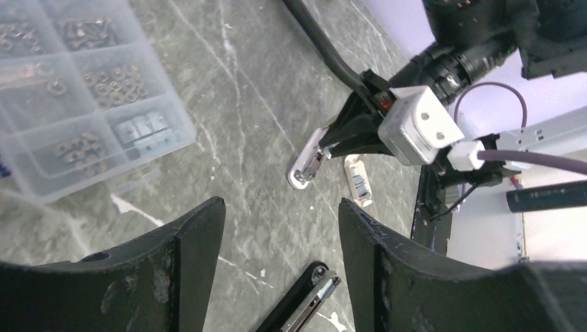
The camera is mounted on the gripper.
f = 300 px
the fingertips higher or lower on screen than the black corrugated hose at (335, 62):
Lower.
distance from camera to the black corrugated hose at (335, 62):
49.2 centimetres.
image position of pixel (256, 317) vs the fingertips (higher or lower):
Lower.
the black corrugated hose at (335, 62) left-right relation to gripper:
Right.
